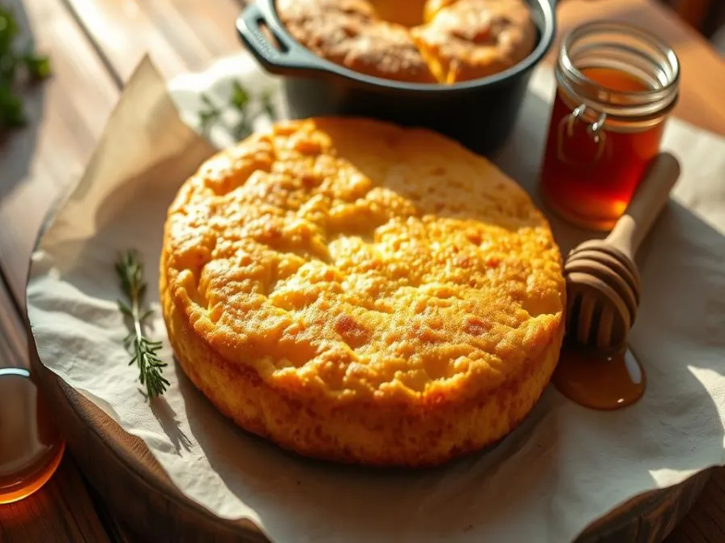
Grasp planning: width of the wooden honey dipper?
3.6 centimetres
Please tell me how long the glass honey jar located at (605,119) is.
11.1 centimetres
Looking at the picture, what's the actual width of the glass honey jar located at (605,119)?
6.1 centimetres
Compute the norm of the vector from the rosemary sprig located at (136,320) to the wooden honey dipper located at (615,266).
24.0 centimetres
i wonder if the cornbread crust located at (361,293) is wider than 8.7 centimetres
yes
The rosemary sprig located at (136,320) — how wide is it in reality?
1.9 centimetres
